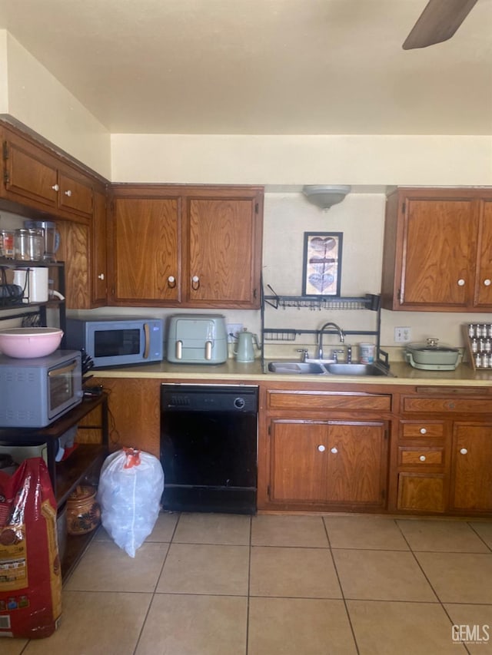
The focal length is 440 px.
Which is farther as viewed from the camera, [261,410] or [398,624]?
[261,410]

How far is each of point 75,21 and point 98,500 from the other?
7.42 feet

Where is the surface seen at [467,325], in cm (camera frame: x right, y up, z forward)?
(151, 1, 299)

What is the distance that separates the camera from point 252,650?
1.70 m

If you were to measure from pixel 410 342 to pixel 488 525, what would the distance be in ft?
3.96

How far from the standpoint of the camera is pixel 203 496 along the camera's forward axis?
8.68 ft

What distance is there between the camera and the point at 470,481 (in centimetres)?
257

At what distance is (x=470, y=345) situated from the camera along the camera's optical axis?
288 centimetres

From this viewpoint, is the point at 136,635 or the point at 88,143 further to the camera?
the point at 88,143

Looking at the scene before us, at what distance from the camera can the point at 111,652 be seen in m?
1.69

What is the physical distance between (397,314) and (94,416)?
2129 mm

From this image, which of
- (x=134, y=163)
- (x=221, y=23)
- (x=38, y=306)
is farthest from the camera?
(x=134, y=163)

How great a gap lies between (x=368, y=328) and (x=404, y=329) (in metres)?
0.25

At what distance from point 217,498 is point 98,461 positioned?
2.42 ft

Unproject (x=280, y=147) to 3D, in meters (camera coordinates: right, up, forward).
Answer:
(0.22, 1.16, 2.81)

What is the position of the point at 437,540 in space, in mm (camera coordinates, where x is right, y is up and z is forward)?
(1071, -1189, 2447)

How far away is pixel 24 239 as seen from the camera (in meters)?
2.00

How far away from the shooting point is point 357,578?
212cm

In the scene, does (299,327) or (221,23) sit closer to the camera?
(221,23)

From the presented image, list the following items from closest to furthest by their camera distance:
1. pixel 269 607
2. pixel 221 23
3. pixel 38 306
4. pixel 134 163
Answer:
1. pixel 221 23
2. pixel 269 607
3. pixel 38 306
4. pixel 134 163

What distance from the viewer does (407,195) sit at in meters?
2.72

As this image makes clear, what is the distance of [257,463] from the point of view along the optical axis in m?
2.64

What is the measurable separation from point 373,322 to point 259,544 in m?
1.64
